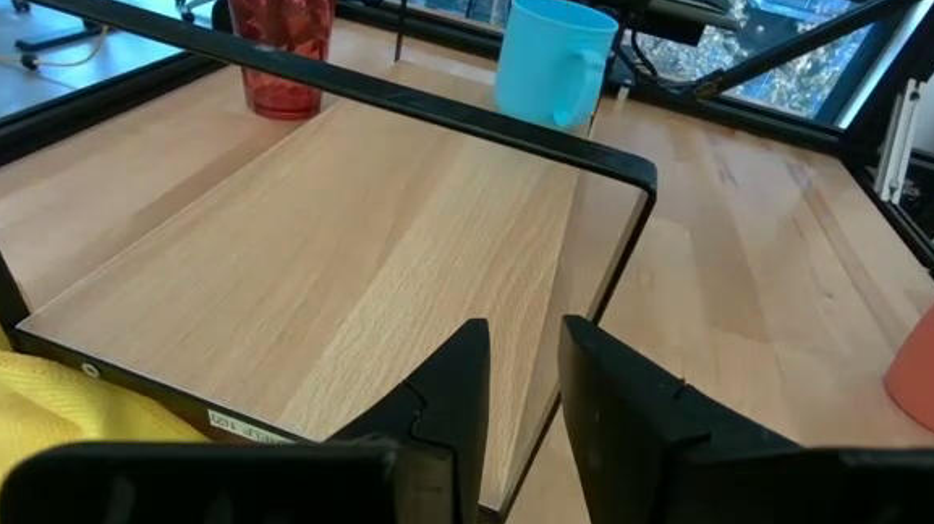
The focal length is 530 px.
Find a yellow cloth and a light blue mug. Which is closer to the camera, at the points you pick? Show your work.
Yellow cloth: pixel (26, 406), depth ≈ 20.1 cm
Light blue mug: pixel (557, 39), depth ≈ 37.6 cm
Depths: 20.1 < 37.6
Closer: yellow cloth
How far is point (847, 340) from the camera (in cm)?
36.9
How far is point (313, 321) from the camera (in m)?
0.23
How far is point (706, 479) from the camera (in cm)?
4.9
